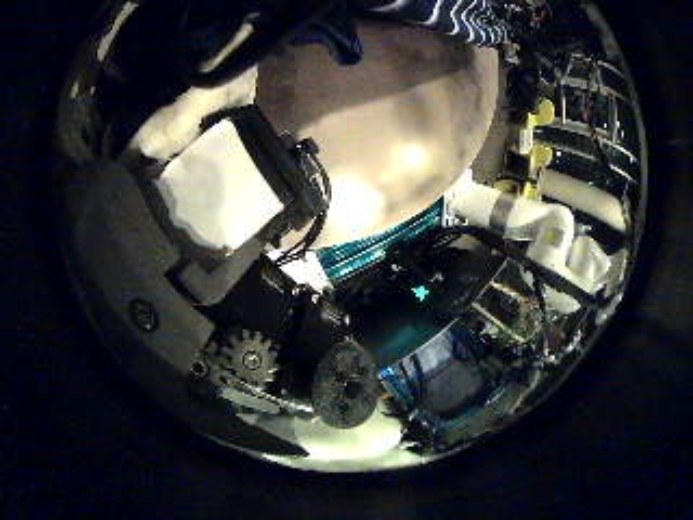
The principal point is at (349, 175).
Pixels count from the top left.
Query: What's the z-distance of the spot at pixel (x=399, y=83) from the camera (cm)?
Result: 18.6 cm
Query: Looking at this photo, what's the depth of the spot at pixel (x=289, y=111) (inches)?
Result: 5.8 in
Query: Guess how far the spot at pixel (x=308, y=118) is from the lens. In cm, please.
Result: 15.6 cm
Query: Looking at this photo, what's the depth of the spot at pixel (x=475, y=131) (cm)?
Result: 28.0 cm
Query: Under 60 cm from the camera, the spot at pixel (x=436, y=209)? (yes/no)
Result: Yes
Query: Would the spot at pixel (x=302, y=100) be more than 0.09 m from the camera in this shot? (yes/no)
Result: Yes
